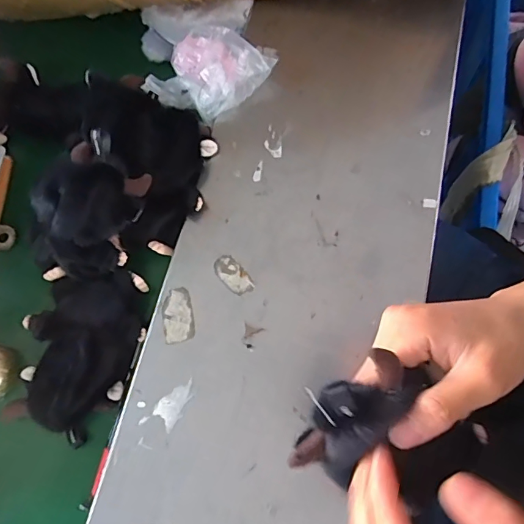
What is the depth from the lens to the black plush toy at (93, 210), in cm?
38.5
